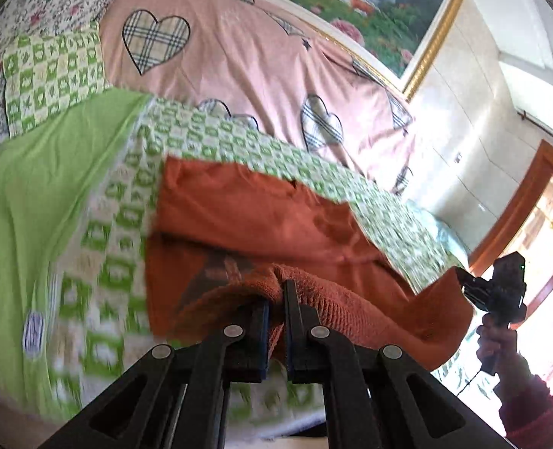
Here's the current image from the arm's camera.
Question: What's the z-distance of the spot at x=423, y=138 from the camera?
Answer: ~96.4 centimeters.

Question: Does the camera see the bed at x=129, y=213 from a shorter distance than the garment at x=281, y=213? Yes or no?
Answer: Yes.

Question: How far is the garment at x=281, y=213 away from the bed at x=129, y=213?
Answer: ~28.2 centimeters.

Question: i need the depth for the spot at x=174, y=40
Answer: ~44.4 centimeters.

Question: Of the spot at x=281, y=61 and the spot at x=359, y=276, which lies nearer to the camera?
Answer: The spot at x=359, y=276.

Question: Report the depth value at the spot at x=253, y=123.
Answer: ~68.0 centimeters.

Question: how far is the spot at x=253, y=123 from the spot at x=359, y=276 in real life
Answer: ~53.7 centimeters.

